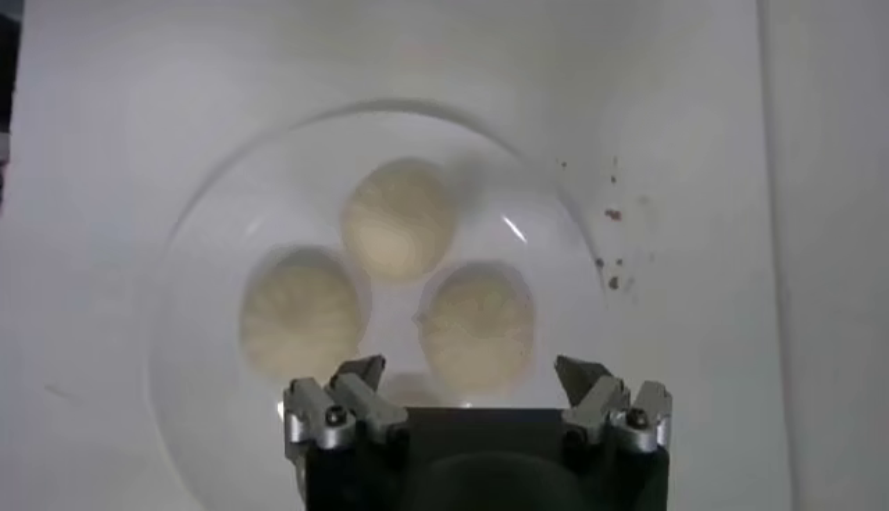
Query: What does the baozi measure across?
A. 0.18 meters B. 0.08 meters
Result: B
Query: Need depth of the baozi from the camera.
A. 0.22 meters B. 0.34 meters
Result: B
